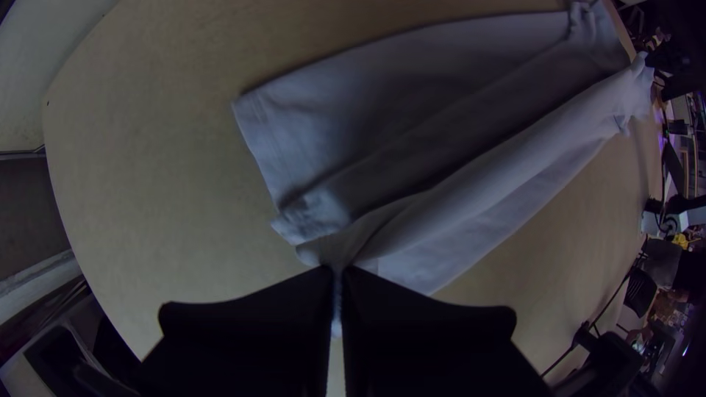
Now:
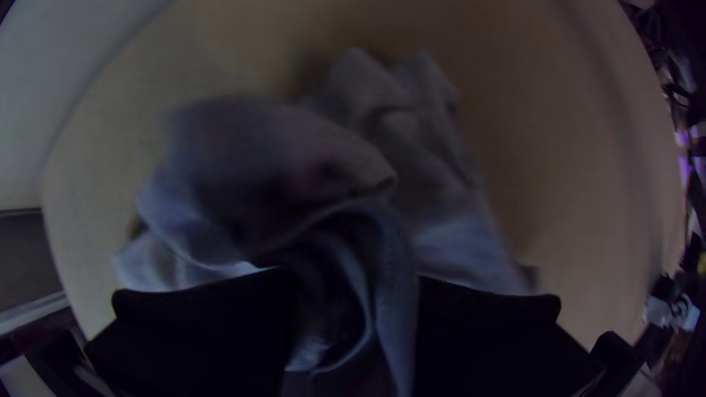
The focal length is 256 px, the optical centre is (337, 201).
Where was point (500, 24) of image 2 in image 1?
out of view
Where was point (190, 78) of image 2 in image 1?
out of view
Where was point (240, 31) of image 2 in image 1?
out of view
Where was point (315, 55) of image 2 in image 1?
out of view
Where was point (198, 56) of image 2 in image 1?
out of view
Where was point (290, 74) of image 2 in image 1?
out of view
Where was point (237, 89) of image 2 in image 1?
out of view
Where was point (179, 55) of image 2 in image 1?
out of view
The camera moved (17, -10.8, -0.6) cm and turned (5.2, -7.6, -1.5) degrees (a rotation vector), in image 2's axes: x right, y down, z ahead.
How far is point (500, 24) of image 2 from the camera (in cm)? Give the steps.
In image 1: out of view, so can't triangulate
Depth ≈ 15.4 cm
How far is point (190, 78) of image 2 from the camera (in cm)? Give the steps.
In image 1: out of view, so can't triangulate
Depth ≈ 17.8 cm
